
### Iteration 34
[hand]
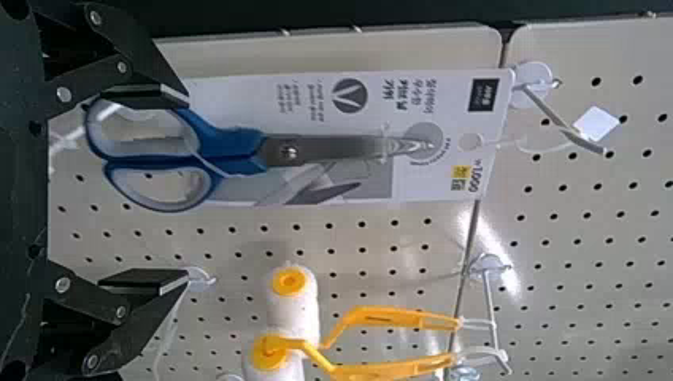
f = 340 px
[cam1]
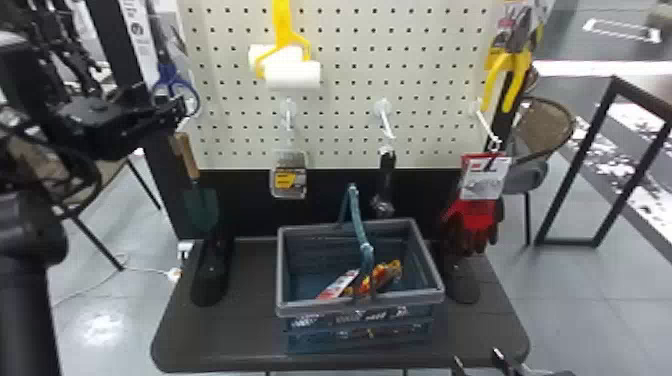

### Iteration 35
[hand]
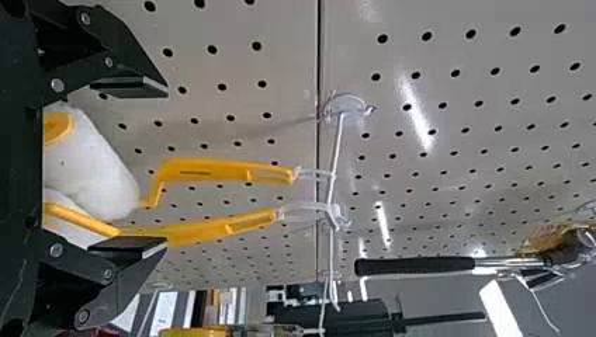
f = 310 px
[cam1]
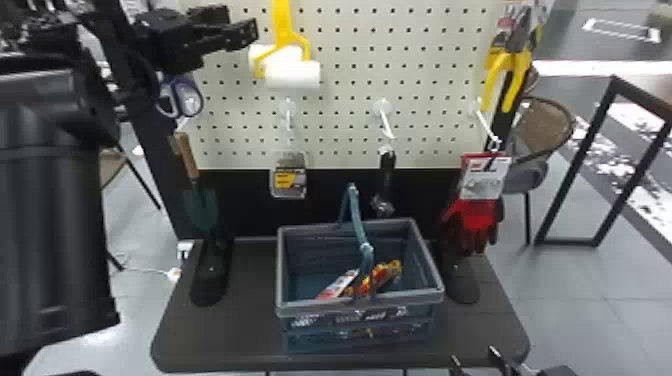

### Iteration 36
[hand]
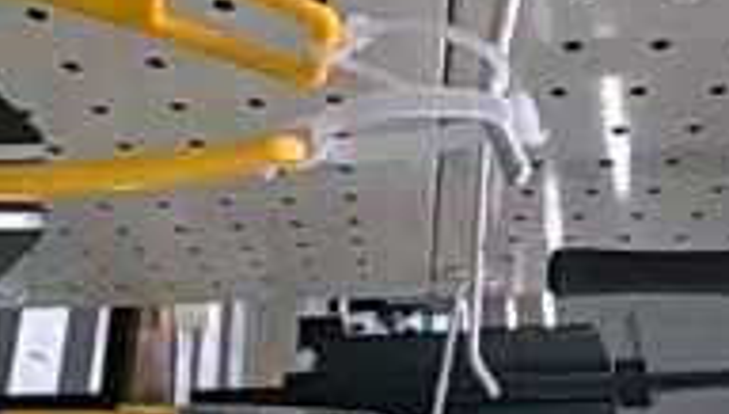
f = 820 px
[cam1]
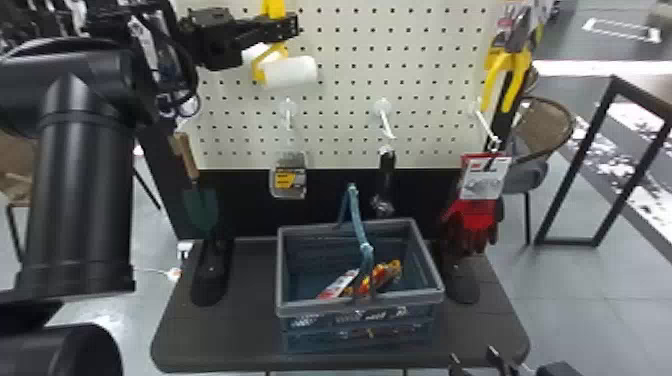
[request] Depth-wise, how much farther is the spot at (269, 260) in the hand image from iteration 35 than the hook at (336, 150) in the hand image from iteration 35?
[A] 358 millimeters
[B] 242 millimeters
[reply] [B] 242 millimeters
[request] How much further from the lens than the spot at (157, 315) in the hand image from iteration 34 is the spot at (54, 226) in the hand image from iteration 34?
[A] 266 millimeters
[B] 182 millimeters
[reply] [B] 182 millimeters
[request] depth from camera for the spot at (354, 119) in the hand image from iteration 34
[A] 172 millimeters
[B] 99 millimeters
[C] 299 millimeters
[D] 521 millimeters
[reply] [A] 172 millimeters
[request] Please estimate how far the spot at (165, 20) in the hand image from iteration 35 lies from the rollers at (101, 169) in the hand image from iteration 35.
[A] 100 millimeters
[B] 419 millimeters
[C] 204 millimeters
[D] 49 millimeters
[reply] [A] 100 millimeters
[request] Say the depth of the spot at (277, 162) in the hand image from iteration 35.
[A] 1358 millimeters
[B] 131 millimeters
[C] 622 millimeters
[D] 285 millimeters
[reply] [D] 285 millimeters
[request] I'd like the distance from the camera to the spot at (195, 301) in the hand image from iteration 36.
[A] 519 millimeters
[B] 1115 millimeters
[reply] [A] 519 millimeters
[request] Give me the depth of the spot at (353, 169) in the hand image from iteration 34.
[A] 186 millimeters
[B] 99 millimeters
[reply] [A] 186 millimeters
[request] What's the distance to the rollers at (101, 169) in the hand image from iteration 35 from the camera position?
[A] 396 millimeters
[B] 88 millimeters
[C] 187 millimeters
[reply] [C] 187 millimeters
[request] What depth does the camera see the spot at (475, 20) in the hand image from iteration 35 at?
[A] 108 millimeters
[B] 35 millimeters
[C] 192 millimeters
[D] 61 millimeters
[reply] [C] 192 millimeters
